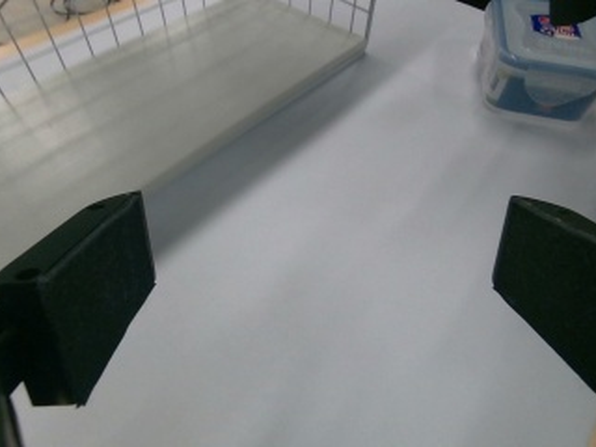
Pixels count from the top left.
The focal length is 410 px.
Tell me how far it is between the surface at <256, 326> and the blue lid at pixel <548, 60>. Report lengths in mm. 284 mm
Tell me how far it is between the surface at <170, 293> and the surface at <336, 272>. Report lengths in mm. 95 mm
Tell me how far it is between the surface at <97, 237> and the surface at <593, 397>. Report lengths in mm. 242 mm
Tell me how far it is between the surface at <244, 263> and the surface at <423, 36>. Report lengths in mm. 318 mm
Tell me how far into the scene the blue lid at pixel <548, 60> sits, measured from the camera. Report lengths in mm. 298 mm
